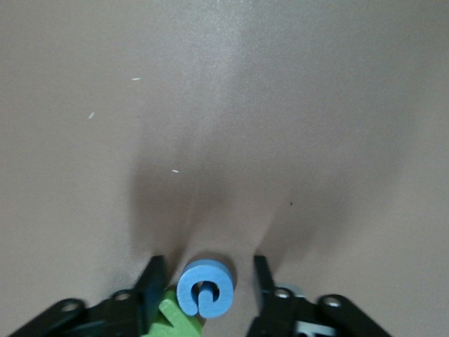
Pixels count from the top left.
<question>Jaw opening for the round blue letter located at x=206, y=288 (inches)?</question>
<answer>Just about 1.2 in.</answer>
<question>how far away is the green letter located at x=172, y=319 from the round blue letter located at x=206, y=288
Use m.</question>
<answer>Straight line: 0.026 m.</answer>
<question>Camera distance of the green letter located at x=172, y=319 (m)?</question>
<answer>That's 0.149 m.</answer>
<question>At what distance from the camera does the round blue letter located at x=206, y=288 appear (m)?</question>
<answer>It's 0.148 m away.</answer>
